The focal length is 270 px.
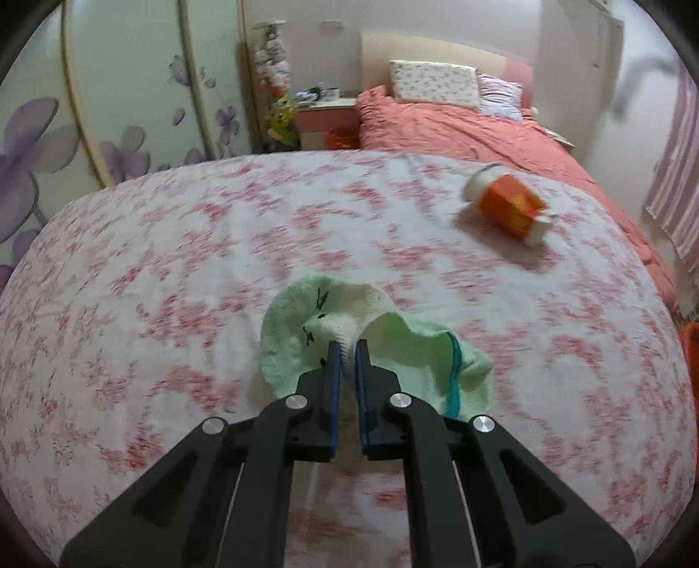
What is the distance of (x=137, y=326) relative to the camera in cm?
15.8

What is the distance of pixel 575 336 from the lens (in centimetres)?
14.9

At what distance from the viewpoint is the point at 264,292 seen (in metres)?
0.18

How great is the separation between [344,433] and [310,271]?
0.11 metres

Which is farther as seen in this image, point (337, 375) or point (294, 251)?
point (294, 251)

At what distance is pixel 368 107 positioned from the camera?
1.37m

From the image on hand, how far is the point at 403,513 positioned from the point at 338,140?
1841 millimetres

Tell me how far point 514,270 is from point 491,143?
1.33 metres

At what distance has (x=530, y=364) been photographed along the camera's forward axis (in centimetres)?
13.9

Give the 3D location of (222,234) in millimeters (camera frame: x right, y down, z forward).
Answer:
(-114, -46, 221)

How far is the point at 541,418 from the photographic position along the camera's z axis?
0.379 ft

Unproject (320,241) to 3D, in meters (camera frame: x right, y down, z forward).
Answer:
(-0.023, -0.035, 0.211)

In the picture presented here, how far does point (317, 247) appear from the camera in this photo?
8.15 inches

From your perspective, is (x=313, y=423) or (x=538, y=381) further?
(x=538, y=381)

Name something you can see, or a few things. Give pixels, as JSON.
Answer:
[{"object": "green sock", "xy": [306, 323]}]

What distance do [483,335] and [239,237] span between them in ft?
0.67

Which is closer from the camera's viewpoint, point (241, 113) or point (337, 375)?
point (337, 375)

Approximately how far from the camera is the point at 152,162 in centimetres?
82.1
